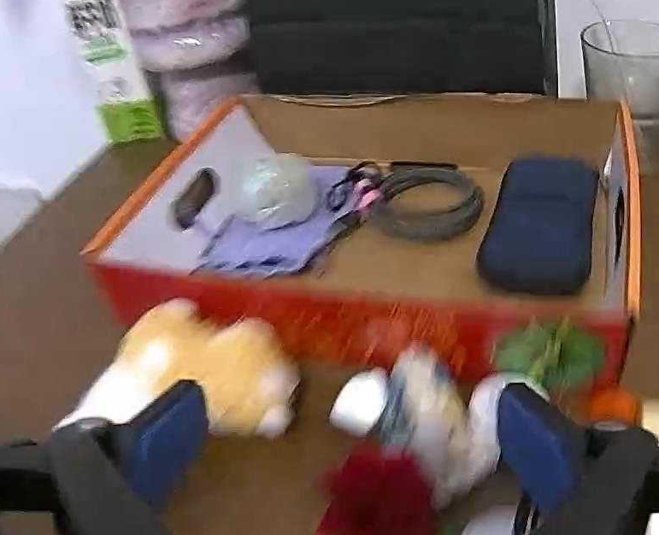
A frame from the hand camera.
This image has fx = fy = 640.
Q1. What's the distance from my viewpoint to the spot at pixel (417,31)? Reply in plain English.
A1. Its depth is about 46.6 cm.

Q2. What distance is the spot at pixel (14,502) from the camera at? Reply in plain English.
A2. About 8.3 cm from the camera.

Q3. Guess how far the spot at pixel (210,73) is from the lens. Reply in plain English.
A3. Around 57.9 cm.

